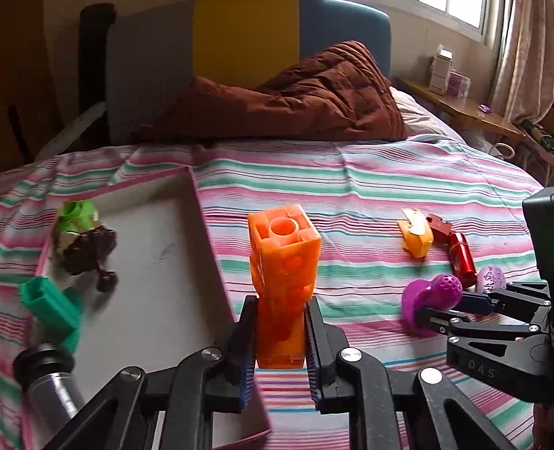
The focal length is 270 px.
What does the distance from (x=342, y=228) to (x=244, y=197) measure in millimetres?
121

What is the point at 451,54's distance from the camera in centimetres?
78.2

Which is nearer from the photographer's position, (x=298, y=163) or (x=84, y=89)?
(x=298, y=163)

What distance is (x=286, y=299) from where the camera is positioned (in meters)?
0.092

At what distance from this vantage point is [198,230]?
0.266 meters

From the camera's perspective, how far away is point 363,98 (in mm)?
484

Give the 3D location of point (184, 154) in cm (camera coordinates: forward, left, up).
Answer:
(40.6, 15.1, 11.5)

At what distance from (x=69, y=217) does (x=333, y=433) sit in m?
0.317

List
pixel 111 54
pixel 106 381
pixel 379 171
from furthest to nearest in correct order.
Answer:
1. pixel 111 54
2. pixel 379 171
3. pixel 106 381

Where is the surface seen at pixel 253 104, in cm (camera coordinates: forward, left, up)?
(39.2, 3.8, 19.2)

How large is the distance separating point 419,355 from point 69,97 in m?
1.652

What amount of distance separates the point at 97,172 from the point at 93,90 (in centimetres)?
80.5

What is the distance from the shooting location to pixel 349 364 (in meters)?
0.068

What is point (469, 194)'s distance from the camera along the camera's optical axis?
0.366 metres

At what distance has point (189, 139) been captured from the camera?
0.423 metres

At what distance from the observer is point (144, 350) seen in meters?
0.171
